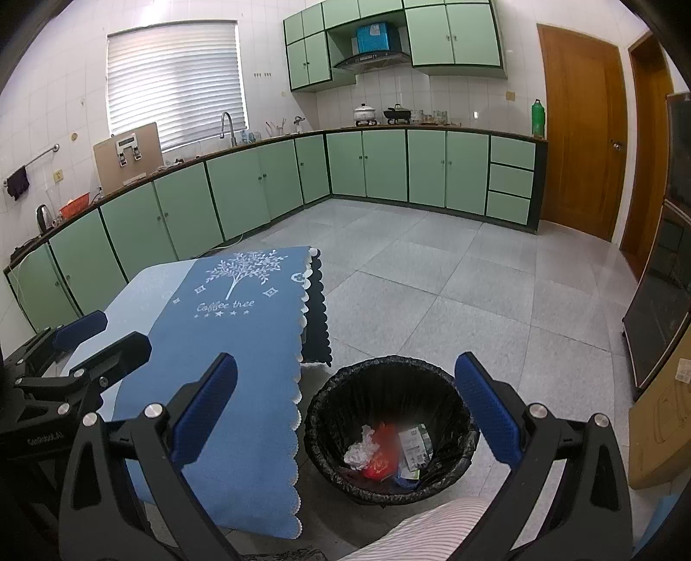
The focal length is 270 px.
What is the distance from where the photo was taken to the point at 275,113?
242.2 centimetres

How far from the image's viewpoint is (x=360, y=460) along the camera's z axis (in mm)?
543

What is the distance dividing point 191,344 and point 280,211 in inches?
82.84

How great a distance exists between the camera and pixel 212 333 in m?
0.410

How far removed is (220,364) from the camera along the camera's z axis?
0.095 meters

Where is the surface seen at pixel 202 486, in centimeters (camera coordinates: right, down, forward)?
(-16.4, 23.0, 19.9)

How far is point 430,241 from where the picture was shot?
1.720 m

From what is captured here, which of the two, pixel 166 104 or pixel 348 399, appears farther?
pixel 166 104

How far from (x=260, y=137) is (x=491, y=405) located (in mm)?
2959

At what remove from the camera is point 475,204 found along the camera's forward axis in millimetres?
1910

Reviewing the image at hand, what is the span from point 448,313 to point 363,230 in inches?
41.81

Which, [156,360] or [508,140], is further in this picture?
[508,140]

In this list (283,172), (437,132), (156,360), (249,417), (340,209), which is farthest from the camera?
(340,209)

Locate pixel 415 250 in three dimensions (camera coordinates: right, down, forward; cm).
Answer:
(43.2, -20.8, 163.1)

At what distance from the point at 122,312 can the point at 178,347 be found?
0.979 ft

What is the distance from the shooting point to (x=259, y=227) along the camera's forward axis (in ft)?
7.419

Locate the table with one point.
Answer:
[242,345]

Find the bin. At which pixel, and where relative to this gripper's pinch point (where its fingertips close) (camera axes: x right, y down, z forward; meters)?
(391, 430), offset (0.110, 0.335, 0.462)

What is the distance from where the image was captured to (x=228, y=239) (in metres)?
1.983
